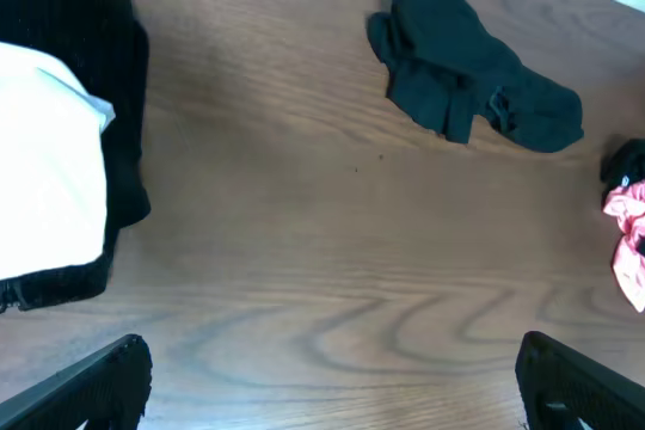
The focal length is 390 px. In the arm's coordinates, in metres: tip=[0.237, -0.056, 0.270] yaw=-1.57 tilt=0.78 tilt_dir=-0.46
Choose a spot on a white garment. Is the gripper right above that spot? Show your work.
White garment: at (13, 155)
Going straight down, the gripper lands at: (197, 316)
Gap right in the picture: about -0.124 m
Gap up in the picture: about 0.095 m
Picture right, in the arm's axes = (cos(yaw), sin(yaw)) = (cos(-1.57), sin(-1.57)) = (0.001, -1.000)
Picture up, in the arm's axes = (-sin(yaw), cos(yaw)) = (1.000, 0.001)
Move = gap right * picture right + gap up * picture up = -0.124 * (0.001, -1.000) + 0.095 * (1.000, 0.001) = (0.095, 0.124) m
New position = tip + move = (0.237, -0.056) + (0.095, 0.124) = (0.332, 0.068) m
Distance to move = sqrt(0.095^2 + 0.124^2) = 0.156 m
Lined up (within 0.02 m)? 0.156 >= 0.02, so no
